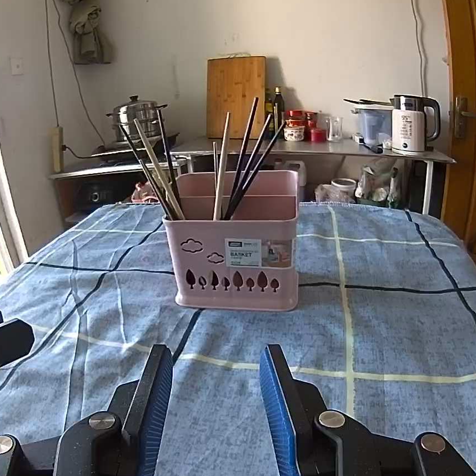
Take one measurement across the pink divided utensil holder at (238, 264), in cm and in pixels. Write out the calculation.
Real span: about 13.8 cm
Opposite edges: (168, 240), (295, 240)
Span in pixels = 295 - 168 = 127 px
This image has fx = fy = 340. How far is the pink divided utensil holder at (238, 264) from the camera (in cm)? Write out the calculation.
Distance from the camera = focal length * real span / span in pixels = 340 * 13.8 / 127 = 36.9 cm
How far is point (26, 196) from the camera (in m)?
1.427
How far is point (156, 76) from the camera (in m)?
1.653
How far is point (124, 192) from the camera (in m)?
1.633
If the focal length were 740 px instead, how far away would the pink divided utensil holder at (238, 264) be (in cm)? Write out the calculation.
Distance from the camera = focal length * real span / span in pixels = 740 * 13.8 / 127 = 80.4 cm
